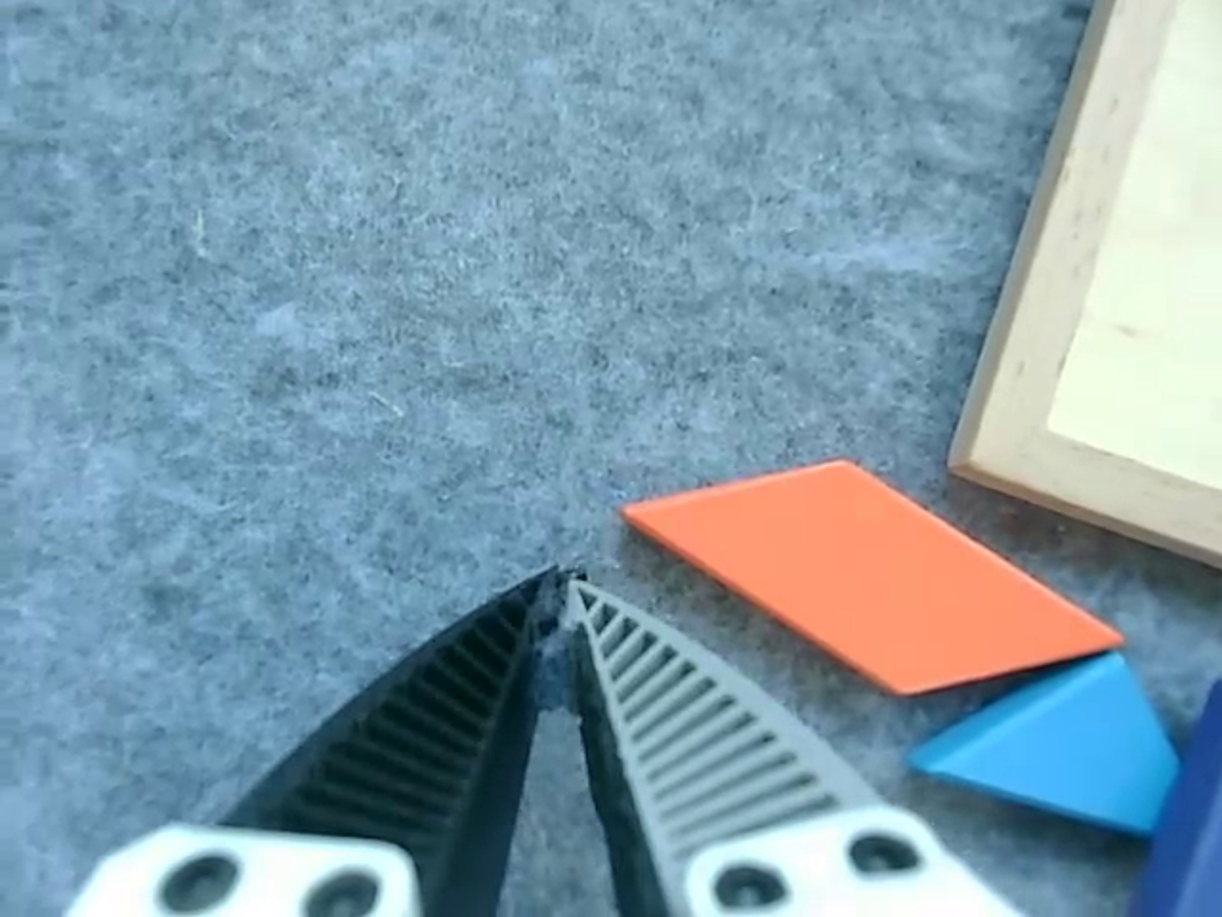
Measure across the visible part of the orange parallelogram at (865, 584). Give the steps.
Real span ≈ 2.4 cm
Endpoints: (824, 648), (916, 505)
Apparent span = √((916 − 824)² + (648 − 505)²) = 170 px
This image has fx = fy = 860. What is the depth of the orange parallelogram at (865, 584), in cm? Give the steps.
Depth = focal length × real span ÷ apparent span = 860 × 2.4 ÷ 170 = 12.1 cm
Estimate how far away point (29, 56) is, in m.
0.137
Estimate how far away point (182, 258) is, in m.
0.134
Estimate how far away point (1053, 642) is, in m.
0.123
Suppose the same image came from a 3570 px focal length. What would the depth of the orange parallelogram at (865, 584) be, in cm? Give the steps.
Depth = focal length × real span ÷ apparent span = 3570 × 2.4 ÷ 170 = 50.4 cm
